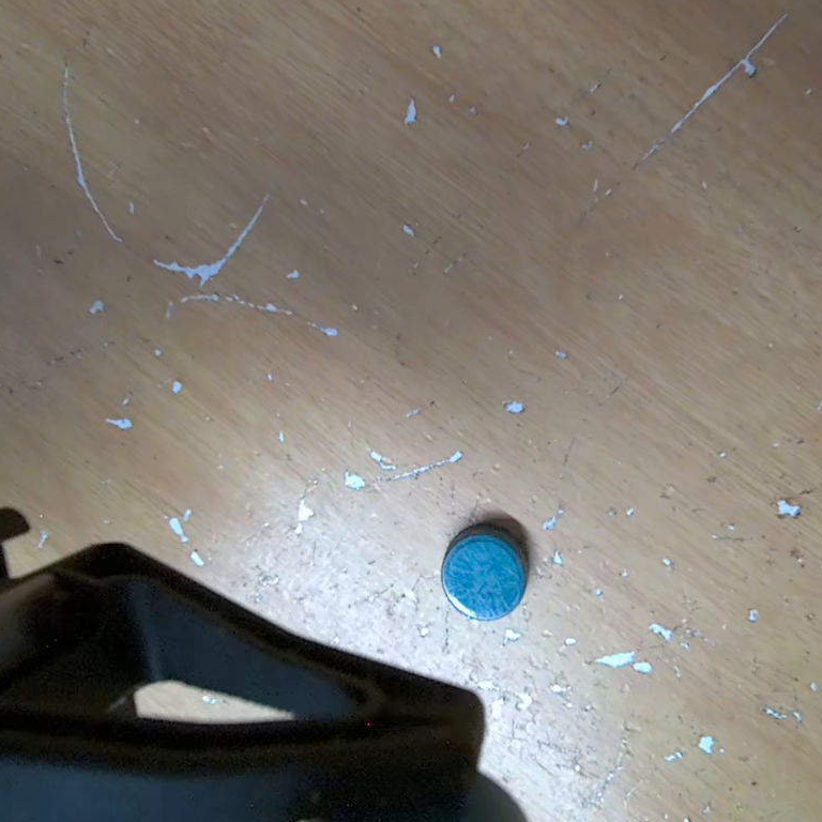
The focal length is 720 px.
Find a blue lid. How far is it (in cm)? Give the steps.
Position in the image: (485, 564)
Opposite edges: (484, 527), (484, 620)
Span in pixels = 620 - 527 = 93 px
True span ~ 3.4 cm
Depth = focal length * true span / span in pixels = 720 * 3.4 / 93 = 26.3 cm
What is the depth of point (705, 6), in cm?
23.7
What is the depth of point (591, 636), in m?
0.281
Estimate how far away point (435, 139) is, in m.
0.261
